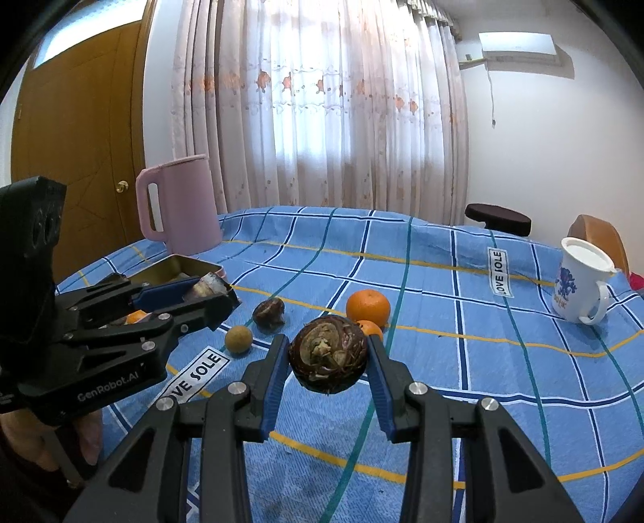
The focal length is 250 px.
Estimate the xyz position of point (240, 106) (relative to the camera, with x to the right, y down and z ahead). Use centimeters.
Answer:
(-39.0, -79.5, 90.1)

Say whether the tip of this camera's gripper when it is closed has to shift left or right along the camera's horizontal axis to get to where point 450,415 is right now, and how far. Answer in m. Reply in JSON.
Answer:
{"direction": "right", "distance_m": 0.041}

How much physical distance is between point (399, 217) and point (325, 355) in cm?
37.7

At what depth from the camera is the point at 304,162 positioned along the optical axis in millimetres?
1245

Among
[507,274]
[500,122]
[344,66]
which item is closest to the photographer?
[507,274]

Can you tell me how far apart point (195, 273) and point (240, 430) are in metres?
0.344

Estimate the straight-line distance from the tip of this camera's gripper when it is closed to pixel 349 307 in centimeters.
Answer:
13.1

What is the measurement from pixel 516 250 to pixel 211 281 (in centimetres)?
42.6

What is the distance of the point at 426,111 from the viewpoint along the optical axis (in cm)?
154.5

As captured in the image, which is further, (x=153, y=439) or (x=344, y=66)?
(x=344, y=66)

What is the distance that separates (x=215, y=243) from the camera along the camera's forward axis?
1.724 ft

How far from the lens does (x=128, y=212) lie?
86.9 cm

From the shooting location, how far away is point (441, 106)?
1567 millimetres

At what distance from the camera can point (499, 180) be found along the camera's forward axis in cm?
179.7

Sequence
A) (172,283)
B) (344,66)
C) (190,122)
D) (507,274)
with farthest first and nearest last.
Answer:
1. (344,66)
2. (190,122)
3. (507,274)
4. (172,283)

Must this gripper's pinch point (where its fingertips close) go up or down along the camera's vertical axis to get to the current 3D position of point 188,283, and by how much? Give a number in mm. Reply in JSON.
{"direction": "up", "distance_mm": 32}

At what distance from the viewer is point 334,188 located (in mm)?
1371

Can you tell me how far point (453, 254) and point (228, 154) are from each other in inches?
41.29

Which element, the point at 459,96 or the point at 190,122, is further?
the point at 459,96

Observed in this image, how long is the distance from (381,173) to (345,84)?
0.627m

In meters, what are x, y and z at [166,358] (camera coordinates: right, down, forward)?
(-0.075, 0.039, 0.096)

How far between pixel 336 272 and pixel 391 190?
142.1cm

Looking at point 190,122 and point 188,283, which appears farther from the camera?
point 190,122

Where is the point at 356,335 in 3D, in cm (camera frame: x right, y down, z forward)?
(1.4, 2.6, 10.7)

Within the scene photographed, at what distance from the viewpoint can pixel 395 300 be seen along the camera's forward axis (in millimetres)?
297

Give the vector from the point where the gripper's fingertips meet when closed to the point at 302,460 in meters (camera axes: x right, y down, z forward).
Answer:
(-0.016, 0.085, 0.001)

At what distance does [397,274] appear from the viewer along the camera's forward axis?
0.355 metres
